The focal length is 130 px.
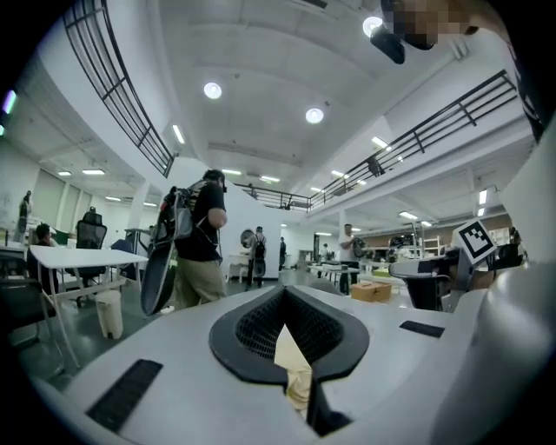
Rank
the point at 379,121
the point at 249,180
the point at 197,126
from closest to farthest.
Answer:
the point at 379,121 → the point at 197,126 → the point at 249,180

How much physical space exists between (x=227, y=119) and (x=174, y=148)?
3152 millimetres

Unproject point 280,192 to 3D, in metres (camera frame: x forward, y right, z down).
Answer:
(6.203, -0.121, -1.364)

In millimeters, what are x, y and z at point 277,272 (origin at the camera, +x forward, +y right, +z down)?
(4033, -164, 1648)

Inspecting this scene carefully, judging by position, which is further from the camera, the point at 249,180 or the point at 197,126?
the point at 249,180

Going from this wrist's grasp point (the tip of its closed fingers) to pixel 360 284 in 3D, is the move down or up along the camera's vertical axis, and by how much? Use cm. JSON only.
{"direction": "down", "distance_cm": 37.6}

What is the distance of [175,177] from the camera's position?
345.1 centimetres

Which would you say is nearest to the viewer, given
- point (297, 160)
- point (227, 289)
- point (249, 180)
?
point (227, 289)

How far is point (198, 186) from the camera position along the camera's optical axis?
2.907ft

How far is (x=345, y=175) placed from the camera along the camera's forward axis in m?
4.366

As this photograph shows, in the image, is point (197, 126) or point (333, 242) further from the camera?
point (333, 242)

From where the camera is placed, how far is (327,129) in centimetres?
476.4

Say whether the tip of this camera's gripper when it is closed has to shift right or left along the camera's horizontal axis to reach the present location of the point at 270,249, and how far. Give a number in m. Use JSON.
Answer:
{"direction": "left", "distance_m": 0.392}

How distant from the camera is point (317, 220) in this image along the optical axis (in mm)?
5534

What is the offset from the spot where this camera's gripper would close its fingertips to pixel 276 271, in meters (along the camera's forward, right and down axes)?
(3.915, -0.199, 1.562)

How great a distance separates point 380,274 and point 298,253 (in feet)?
14.070

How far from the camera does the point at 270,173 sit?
8401 millimetres

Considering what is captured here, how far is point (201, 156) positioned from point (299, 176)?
5.691 meters

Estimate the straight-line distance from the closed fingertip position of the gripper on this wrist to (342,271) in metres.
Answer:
2.122

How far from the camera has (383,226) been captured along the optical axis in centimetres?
534.4

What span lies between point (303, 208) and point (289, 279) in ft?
12.340

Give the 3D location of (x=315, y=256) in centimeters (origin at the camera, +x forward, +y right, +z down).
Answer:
(713.6, 185.7, 202.0)

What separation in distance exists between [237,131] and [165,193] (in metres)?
4.158

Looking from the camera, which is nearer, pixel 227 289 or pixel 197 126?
pixel 227 289

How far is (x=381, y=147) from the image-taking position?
4701 mm

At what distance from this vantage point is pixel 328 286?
1.052 meters

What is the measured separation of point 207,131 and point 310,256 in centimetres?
842.8
